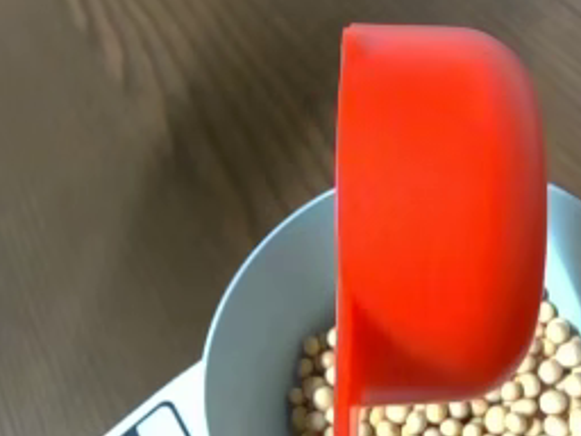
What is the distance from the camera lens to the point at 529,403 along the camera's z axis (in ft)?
0.65

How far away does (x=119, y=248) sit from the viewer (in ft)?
1.16

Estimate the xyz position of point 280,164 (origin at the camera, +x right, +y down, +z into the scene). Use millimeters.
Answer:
(-4, -24, 349)

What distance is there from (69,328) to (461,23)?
0.23 meters

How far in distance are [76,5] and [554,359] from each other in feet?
1.26

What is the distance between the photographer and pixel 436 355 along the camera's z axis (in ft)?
0.32

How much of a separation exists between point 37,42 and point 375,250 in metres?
0.42

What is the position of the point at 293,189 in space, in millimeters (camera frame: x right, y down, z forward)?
(2, -12, 338)

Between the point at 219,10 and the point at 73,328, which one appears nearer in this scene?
the point at 73,328

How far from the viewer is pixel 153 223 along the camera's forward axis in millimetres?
354

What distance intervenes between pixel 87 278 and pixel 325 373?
16.0 cm

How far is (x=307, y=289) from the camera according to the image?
229 mm

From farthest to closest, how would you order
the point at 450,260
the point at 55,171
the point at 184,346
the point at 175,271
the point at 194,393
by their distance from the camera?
the point at 55,171 > the point at 175,271 > the point at 184,346 > the point at 194,393 > the point at 450,260

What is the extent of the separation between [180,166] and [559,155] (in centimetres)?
17.8

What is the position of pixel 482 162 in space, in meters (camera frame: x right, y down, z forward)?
(0.026, -0.007, 0.099)

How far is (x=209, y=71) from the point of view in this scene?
402mm

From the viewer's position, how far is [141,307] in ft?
1.07

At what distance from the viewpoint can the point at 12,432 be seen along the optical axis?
0.31 meters

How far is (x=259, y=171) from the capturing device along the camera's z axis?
351 mm

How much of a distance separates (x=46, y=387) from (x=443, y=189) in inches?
10.51

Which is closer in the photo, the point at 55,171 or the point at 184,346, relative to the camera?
the point at 184,346

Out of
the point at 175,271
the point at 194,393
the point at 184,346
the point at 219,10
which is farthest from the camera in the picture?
the point at 219,10

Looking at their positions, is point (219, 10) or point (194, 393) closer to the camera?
point (194, 393)
